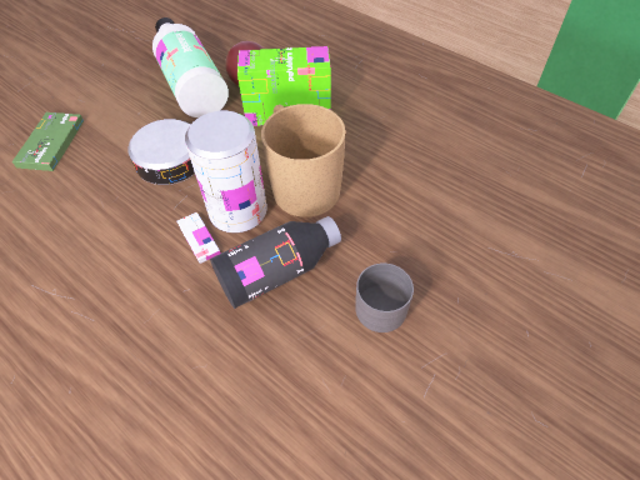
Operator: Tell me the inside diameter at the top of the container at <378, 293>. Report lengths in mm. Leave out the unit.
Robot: 50
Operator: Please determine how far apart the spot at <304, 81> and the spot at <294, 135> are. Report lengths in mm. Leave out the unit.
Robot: 83
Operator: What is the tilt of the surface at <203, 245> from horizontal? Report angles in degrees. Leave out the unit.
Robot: 0
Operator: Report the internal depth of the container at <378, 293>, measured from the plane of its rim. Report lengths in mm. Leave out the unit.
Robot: 39
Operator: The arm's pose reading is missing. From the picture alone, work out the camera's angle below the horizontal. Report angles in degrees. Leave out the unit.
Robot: 54
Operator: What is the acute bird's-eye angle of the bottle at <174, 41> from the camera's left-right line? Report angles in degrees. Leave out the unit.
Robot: 64
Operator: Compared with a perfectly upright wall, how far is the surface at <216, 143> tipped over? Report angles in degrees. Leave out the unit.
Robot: 90
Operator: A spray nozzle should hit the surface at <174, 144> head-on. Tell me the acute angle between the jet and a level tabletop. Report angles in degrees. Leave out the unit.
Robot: 90
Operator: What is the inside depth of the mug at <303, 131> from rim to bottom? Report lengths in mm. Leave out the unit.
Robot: 87
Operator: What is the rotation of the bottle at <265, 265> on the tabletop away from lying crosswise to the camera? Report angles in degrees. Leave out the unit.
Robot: 31
